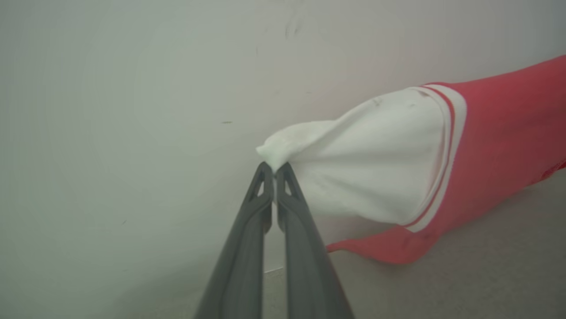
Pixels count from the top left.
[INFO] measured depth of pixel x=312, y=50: 26.3cm.
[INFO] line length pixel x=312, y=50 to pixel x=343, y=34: 4.1cm.
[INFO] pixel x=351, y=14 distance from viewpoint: 25.0cm.
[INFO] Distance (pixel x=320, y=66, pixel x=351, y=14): 6.7cm.
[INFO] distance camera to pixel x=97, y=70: 20.0cm.
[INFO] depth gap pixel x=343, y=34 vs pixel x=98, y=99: 5.4cm.
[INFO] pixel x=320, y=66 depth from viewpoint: 27.2cm.
